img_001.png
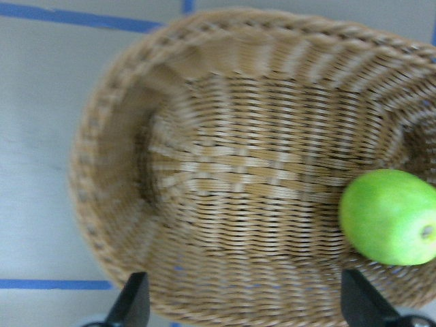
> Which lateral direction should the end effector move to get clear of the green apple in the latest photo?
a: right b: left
b
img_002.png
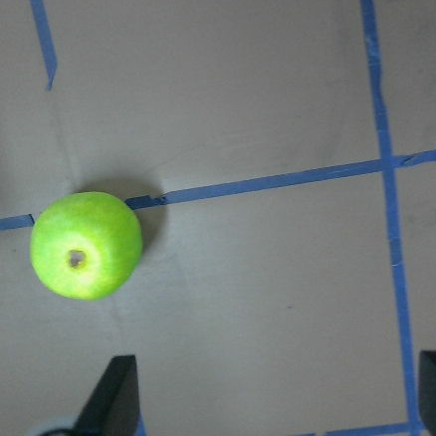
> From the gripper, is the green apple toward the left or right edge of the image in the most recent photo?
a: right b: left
b
